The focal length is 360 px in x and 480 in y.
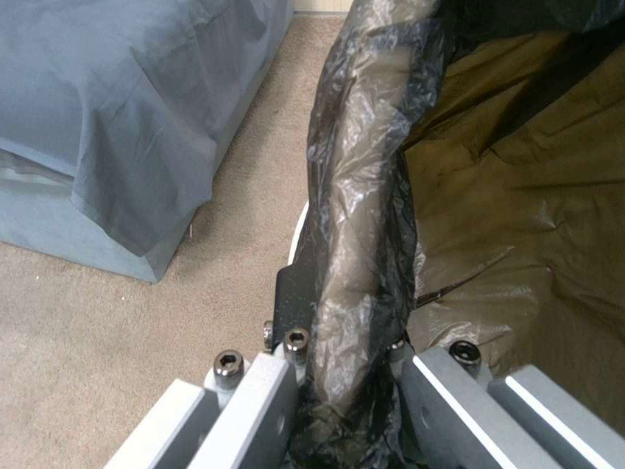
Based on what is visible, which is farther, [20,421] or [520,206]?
[20,421]

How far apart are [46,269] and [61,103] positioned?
1.139 ft

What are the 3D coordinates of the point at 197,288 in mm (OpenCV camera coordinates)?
(-188, 66, 582)

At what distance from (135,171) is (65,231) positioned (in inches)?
8.36

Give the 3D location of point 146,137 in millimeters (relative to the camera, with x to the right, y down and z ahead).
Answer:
(-198, -86, 417)

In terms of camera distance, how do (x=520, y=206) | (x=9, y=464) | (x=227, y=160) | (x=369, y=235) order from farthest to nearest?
(x=227, y=160)
(x=9, y=464)
(x=520, y=206)
(x=369, y=235)

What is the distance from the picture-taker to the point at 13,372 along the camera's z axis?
0.503 m

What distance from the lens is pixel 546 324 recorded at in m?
0.226

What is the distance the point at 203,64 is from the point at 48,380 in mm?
414

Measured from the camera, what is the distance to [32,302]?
570 mm

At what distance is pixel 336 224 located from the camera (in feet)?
0.350

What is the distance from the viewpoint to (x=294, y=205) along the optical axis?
2.165ft

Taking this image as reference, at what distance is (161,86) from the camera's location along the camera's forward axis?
1.429 ft

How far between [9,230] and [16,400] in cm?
23.4

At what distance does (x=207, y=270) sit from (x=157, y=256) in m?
0.082

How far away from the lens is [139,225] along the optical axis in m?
0.455

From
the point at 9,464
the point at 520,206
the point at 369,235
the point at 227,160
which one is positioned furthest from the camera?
the point at 227,160

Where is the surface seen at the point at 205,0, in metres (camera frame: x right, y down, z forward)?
(-0.159, -0.260, 0.521)

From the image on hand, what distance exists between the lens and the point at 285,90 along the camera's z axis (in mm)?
842

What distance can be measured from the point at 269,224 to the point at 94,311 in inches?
12.04

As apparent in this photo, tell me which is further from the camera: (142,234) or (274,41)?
(274,41)

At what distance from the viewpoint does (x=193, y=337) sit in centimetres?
53.6

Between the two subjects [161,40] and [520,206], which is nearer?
[520,206]
